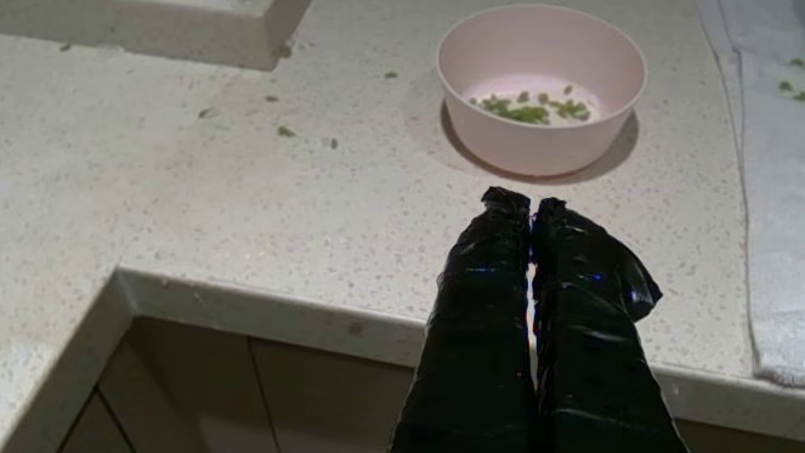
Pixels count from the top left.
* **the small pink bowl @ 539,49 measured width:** 0.114 m.
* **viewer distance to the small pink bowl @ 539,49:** 0.496 m.
